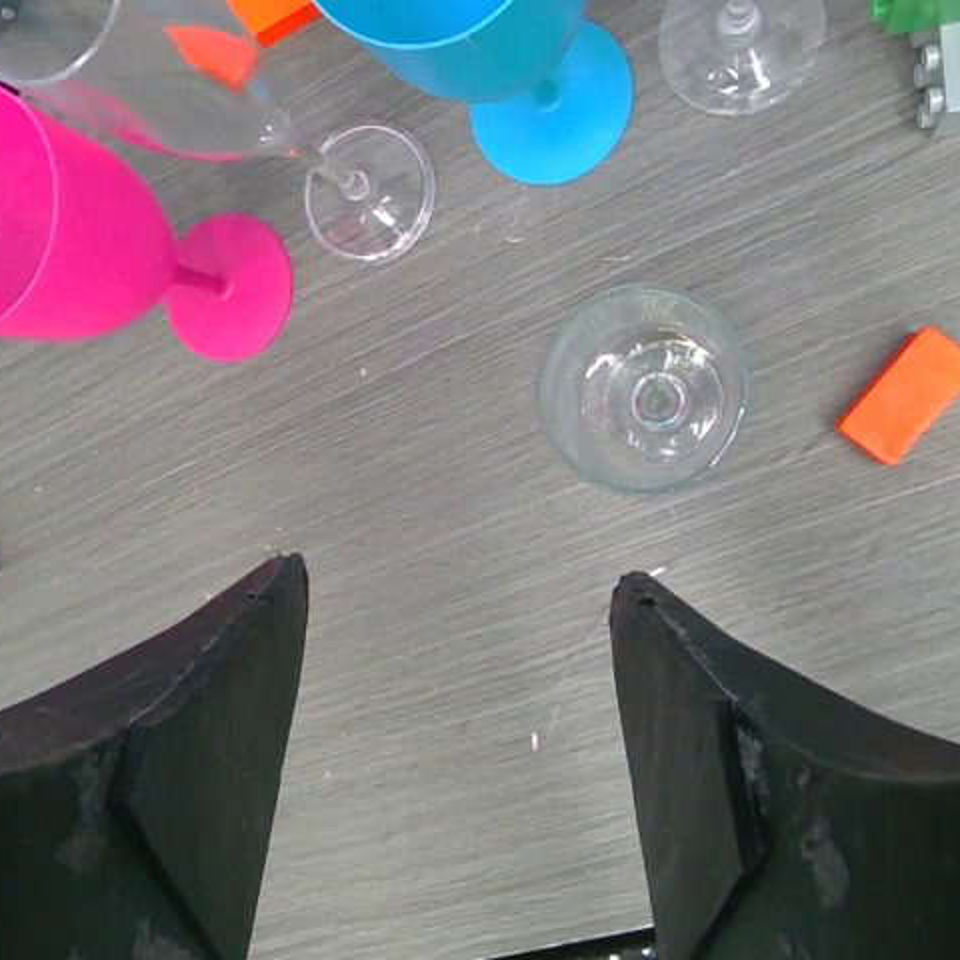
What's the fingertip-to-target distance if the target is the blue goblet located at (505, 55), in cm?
17.5 cm
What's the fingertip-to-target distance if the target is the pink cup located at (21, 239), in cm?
27.6 cm
